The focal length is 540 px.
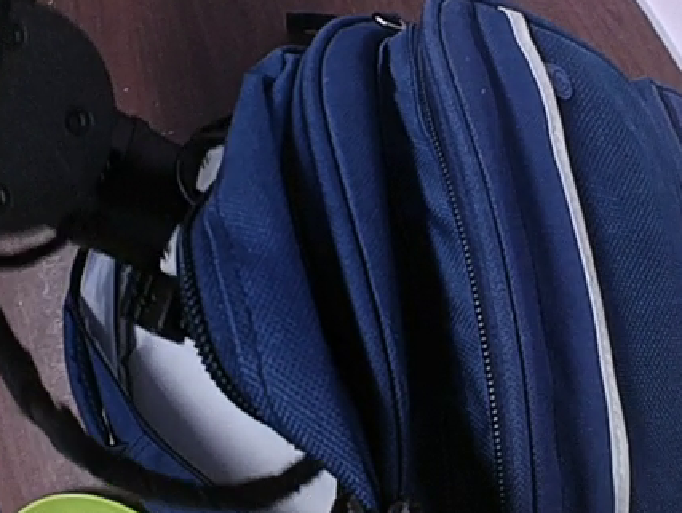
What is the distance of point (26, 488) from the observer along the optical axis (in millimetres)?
308

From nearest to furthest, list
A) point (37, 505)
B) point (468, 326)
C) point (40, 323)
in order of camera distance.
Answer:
point (468, 326)
point (37, 505)
point (40, 323)

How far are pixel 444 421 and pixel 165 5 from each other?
444 millimetres

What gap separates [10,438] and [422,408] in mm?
337

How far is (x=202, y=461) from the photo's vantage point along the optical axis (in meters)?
0.303

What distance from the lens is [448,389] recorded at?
0.111 metres

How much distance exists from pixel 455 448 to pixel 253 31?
1.326ft

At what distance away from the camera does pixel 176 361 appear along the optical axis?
31.5cm

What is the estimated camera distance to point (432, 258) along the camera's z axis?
0.385 feet

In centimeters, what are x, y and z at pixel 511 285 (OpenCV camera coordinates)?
(3.6, 0.6, 11.1)

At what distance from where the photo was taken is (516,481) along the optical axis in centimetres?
10.3

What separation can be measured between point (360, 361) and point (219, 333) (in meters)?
0.026

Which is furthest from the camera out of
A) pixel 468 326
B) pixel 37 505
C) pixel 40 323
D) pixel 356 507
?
pixel 40 323

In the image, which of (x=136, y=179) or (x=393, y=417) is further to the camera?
(x=136, y=179)

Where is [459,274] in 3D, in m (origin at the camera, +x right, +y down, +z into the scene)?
(0.025, 0.004, 0.114)

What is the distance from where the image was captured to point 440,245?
117mm

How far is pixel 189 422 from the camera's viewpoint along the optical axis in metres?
0.308

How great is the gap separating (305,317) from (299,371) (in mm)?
11

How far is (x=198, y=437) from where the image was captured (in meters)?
0.306

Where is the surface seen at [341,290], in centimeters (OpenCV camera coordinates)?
(0.0, 0.6, 10.5)

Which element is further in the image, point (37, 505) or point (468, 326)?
point (37, 505)

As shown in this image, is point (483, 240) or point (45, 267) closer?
point (483, 240)

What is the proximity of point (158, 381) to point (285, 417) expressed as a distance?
0.816 ft
